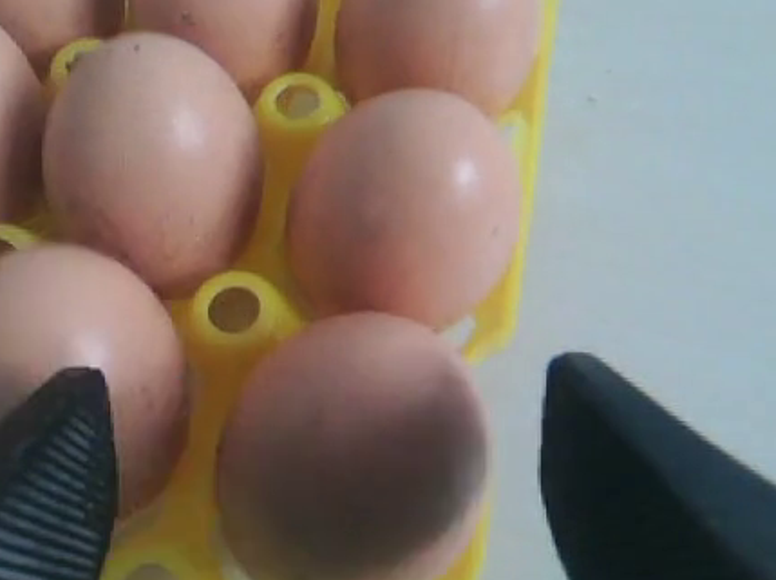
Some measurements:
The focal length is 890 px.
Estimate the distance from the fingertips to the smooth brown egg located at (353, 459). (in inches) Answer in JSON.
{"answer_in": 0.3}
